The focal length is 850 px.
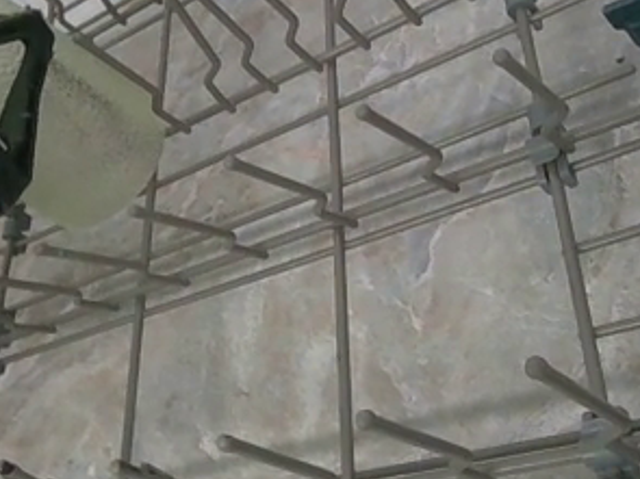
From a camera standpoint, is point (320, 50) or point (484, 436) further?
point (320, 50)

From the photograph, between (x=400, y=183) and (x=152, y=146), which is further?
(x=152, y=146)

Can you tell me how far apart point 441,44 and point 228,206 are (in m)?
0.13

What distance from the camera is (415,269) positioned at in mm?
350

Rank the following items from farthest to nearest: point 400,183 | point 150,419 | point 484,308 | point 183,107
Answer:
point 183,107, point 150,419, point 400,183, point 484,308

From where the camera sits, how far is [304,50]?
42.8 centimetres

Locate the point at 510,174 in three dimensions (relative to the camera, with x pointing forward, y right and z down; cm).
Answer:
(34.0, 7.6, -2.6)

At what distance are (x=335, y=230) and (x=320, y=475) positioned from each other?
0.348ft

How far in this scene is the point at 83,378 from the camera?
0.45 metres

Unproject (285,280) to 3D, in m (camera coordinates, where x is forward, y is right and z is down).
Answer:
(0.389, -0.016, 0.018)

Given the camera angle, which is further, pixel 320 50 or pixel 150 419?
pixel 320 50

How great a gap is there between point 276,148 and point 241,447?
0.15 metres

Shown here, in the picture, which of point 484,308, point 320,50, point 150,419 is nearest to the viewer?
point 484,308

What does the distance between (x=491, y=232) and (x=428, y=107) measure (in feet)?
0.24

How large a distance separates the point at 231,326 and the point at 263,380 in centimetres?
3.6

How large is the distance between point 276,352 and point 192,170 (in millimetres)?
119

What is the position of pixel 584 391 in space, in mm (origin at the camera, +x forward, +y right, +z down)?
(262, 80, 46)

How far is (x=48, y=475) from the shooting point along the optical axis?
431mm

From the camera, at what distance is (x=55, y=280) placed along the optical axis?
0.49m

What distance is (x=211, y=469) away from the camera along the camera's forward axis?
1.218 feet

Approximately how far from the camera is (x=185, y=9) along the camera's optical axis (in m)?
0.50

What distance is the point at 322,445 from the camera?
1.128ft

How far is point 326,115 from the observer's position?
0.41 m
